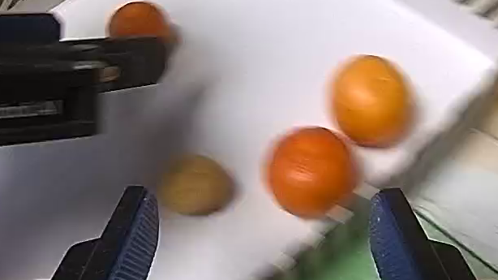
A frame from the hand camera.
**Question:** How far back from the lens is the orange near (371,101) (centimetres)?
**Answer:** around 17.3 cm

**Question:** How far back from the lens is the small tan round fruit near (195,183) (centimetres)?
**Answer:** around 17.2 cm

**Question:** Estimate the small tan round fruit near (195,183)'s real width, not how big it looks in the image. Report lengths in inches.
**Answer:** around 1.1 in

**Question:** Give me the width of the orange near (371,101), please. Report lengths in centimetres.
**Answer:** around 3.0 cm

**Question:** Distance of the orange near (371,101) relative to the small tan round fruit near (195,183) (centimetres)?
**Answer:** around 6.8 cm

